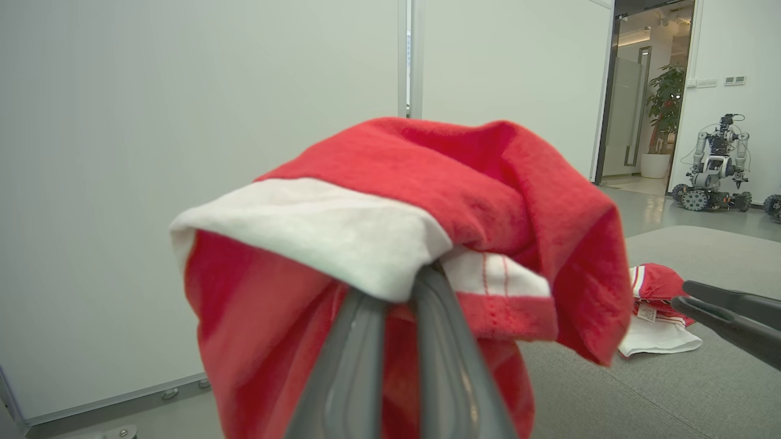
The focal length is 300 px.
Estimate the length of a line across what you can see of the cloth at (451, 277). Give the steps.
Real size ≈ 15.5 cm
Opposite edges: (184, 279), (628, 277)
Apparent size = √((628 − 184)² + (279 − 277)²) = 444 px
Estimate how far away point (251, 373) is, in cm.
9.8
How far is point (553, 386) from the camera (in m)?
0.483
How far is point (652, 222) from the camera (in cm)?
249.9
